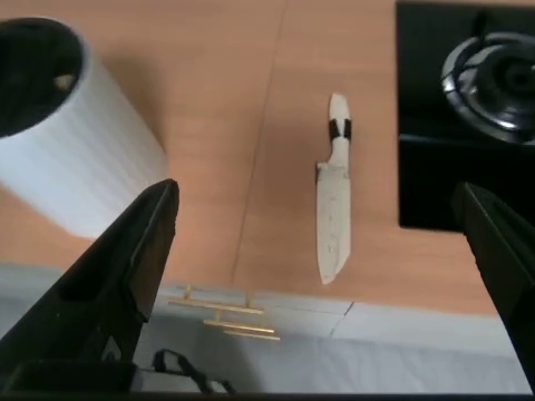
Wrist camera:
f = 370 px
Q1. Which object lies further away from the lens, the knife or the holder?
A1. The knife, I'd say.

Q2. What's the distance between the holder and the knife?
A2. Roughly 30.4 centimetres.

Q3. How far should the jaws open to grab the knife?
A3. Just about 4.2 centimetres.

